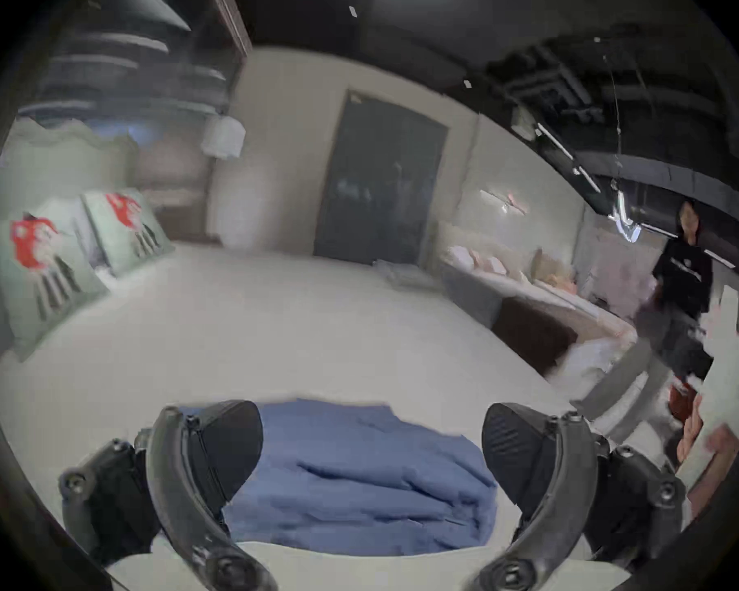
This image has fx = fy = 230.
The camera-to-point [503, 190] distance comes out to 3.05 meters.
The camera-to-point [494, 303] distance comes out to 1.89 meters.
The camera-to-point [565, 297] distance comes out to 3.12 meters.
